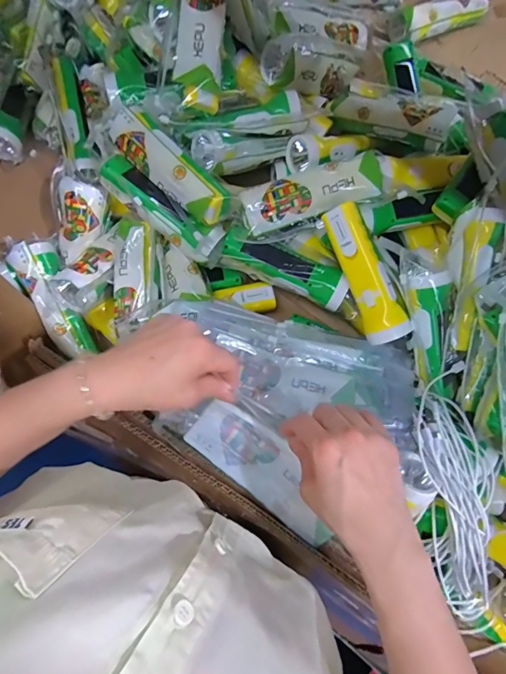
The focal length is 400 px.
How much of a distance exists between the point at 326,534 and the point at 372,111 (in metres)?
0.530

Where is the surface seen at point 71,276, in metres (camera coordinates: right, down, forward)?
(-0.211, -0.070, 0.460)

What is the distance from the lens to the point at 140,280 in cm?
48.2

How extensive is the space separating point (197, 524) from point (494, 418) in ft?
1.136

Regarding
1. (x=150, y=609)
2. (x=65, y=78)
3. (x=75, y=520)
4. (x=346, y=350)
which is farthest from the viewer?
(x=65, y=78)

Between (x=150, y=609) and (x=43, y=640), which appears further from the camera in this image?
(x=150, y=609)

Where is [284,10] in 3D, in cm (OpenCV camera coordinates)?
(4.2, -42.7, 51.8)

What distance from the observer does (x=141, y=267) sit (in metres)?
0.482

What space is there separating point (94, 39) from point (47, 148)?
180 mm

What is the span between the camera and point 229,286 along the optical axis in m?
0.546

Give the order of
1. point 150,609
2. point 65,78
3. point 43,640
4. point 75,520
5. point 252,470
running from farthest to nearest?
point 65,78 → point 252,470 → point 75,520 → point 150,609 → point 43,640

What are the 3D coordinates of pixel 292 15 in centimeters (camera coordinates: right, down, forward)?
(5.3, -42.8, 52.6)

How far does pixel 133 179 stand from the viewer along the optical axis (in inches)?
19.30

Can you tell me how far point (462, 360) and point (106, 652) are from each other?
44.3cm

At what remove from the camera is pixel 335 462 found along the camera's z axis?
11.53 inches

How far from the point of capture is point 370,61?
611 millimetres

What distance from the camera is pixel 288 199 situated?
47.8cm

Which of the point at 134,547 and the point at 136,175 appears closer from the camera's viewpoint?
the point at 134,547

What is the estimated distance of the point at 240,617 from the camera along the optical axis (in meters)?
0.224

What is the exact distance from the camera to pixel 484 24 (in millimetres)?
652

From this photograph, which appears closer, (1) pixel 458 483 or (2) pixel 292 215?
(1) pixel 458 483

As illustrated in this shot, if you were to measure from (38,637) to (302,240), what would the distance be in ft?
1.559

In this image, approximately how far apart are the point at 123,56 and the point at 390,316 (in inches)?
18.75
